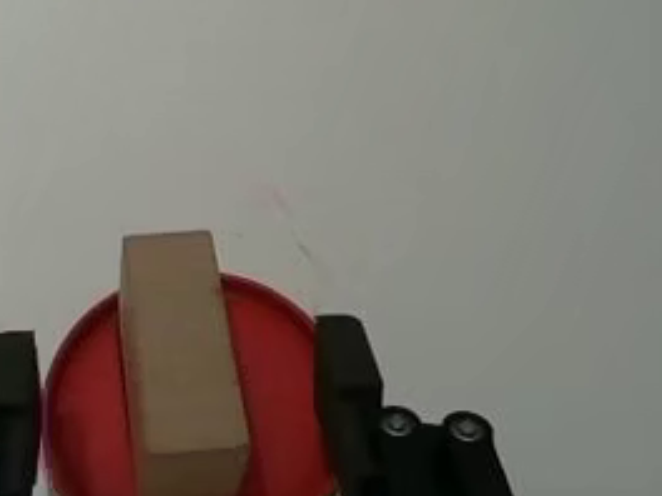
Compute the depth of the spot at column 259, row 121 in camera coordinates. Measure in inches. Format: JSON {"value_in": 10.7}
Looking at this photo, is the wooden stamp at column 179, row 319 or the spot at column 658, row 224 farther from where the picture was taken? Format: JSON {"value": "spot at column 658, row 224"}
Please report the distance between the lens and the spot at column 86, row 73. Measure in inches. Format: JSON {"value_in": 10.8}
Does the spot at column 191, row 13 fall at a range of less than 30 inches from the camera? Format: JSON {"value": true}
